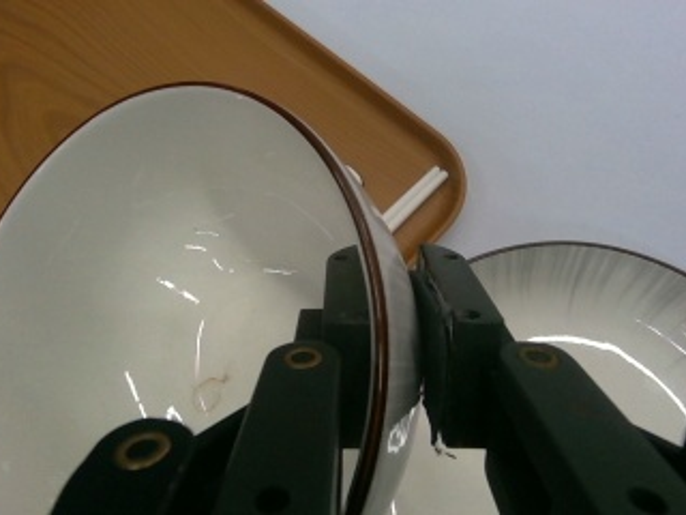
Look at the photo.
[request] Let me know the depth of pixel <200, 144>. Report lengths in millimeters.
[reply] around 136 millimeters
[request] I need to know: is pixel <582, 224> over 500 millimeters from the camera? Return a boolean.
[reply] false
[request] Determine whether pixel <91, 408> is located at a distance greater than 300 millimeters from the camera. Return a boolean.
[reply] false
